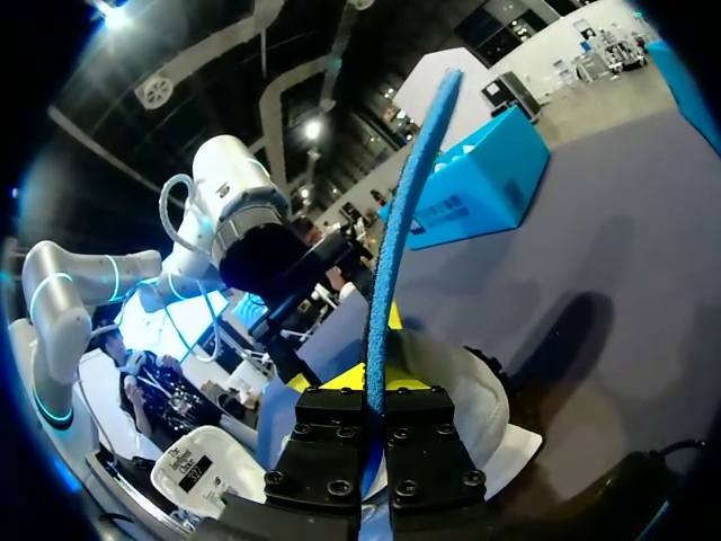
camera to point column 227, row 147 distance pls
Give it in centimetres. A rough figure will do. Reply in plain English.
The depth of point column 227, row 147 is 25 cm.

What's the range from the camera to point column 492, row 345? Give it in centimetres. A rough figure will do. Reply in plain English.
Relative to the camera, point column 492, row 345 sits at a depth of 21 cm.

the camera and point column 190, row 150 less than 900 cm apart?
Yes

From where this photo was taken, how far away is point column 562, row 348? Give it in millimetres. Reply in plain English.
Point column 562, row 348 lies at roughly 143 mm from the camera.

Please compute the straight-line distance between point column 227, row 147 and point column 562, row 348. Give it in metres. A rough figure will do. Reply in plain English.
The direct distance between point column 227, row 147 and point column 562, row 348 works out to 0.45 m.

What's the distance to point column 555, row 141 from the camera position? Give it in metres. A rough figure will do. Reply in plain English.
The depth of point column 555, row 141 is 2.36 m.

